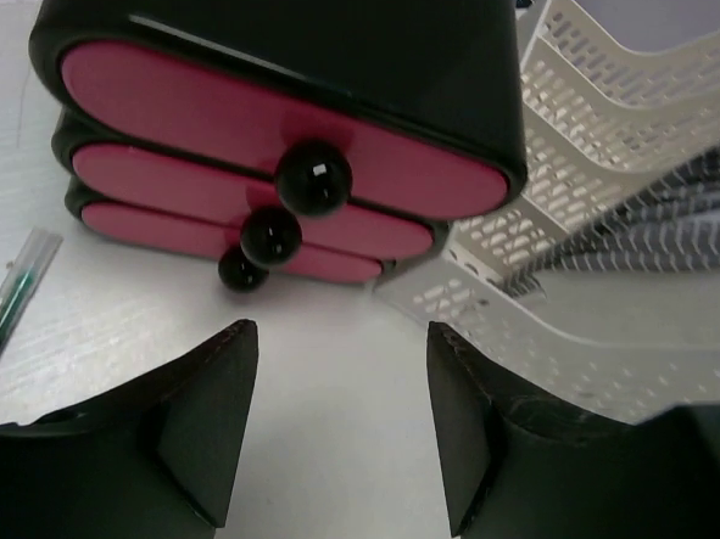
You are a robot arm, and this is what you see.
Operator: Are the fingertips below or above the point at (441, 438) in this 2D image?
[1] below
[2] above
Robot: [2]
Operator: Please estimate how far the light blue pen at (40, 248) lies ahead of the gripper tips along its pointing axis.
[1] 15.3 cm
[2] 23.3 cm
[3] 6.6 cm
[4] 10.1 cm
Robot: [4]
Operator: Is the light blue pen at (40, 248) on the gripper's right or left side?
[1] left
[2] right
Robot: [1]
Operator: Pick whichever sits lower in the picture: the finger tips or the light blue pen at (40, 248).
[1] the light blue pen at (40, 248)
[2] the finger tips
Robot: [2]
